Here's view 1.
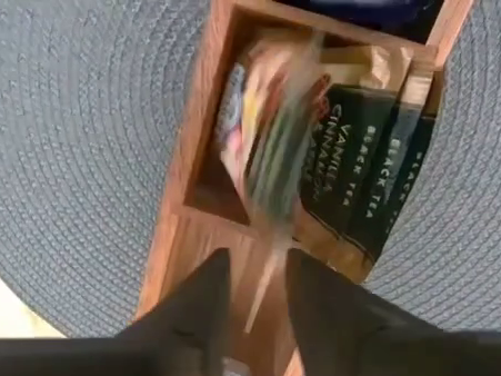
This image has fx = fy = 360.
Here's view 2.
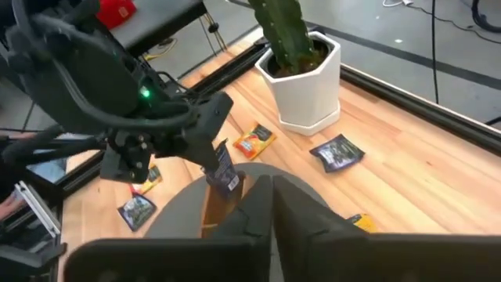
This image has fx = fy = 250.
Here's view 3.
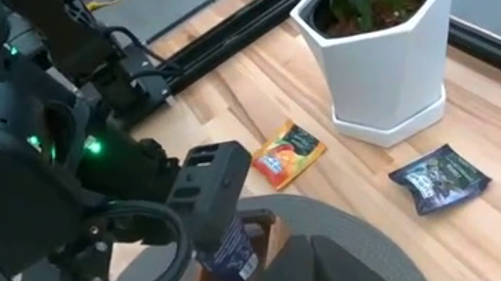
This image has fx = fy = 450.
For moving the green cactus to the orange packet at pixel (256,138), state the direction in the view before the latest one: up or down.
Down
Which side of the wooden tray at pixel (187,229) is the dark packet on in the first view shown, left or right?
Right
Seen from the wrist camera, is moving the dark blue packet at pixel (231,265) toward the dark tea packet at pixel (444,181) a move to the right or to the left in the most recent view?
Right
